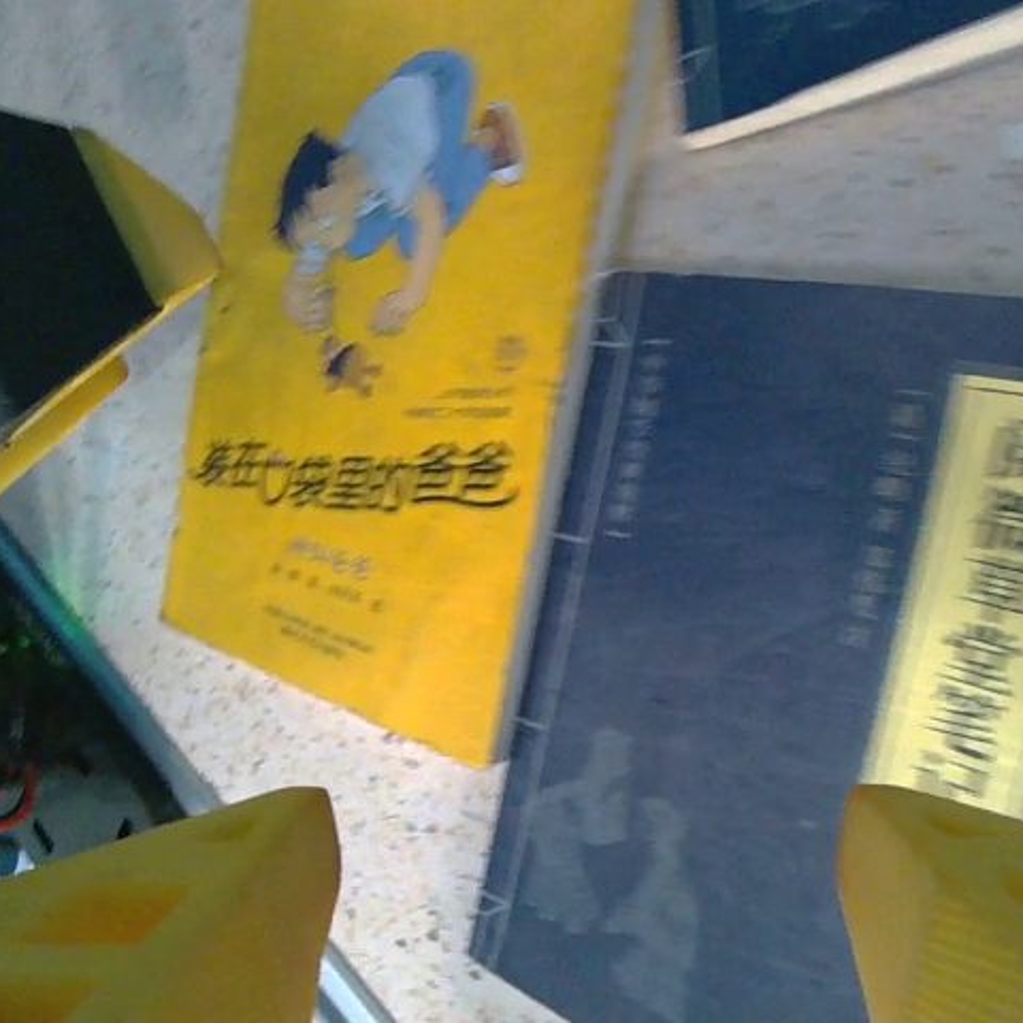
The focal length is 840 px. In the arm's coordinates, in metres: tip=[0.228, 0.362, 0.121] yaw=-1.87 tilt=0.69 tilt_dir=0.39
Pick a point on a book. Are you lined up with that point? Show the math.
Book: pixel (872, 523)
Going straight down, the gripper lands at: (797, 700)
Gap right in the image ≈ 0.018 m
Gap up in the image ≈ 0.038 m
Image right, in the arm's axes = (cos(yaw), sin(yaw)) = (cos(-1.87), sin(-1.87)) = (-0.295, -0.956)
Image up, in the arm's axes = (-sin(yaw), cos(yaw)) = (0.956, -0.295)
Move = gap right × image right + gap up × image up = 0.018 × (-0.295, -0.956) + 0.038 × (0.956, -0.295) = (0.031, -0.028) m
Target = tip + move = (0.228, 0.362) + (0.031, -0.028) = (0.259, 0.334) m
Distance to move = √(0.031² + (-0.028)²) = 0.042 m
Lined up (within 0.02 m)? 0.042 ≥ 0.02, so no
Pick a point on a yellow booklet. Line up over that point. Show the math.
Yellow booklet: pixel (431, 160)
Going straight down, the gripper lands at: (797, 700)
Gap right in the image ≈ -0.092 m
Gap up in the image ≈ 0.138 m
Image right, in the arm's axes = (cos(yaw), sin(yaw)) = (cos(-1.87), sin(-1.87)) = (-0.295, -0.956)
Image up, in the arm's axes = (-sin(yaw), cos(yaw)) = (0.956, -0.295)
Move = gap right × image right + gap up × image up = -0.092 × (-0.295, -0.956) + 0.138 × (0.956, -0.295) = (0.159, 0.047) m
Target = tip + move = (0.228, 0.362) + (0.159, 0.047) = (0.387, 0.409) m
Distance to move = √(0.159² + 0.047²) = 0.166 m
Lined up before moving (within 0.02 m)? 0.166 ≥ 0.02, so no
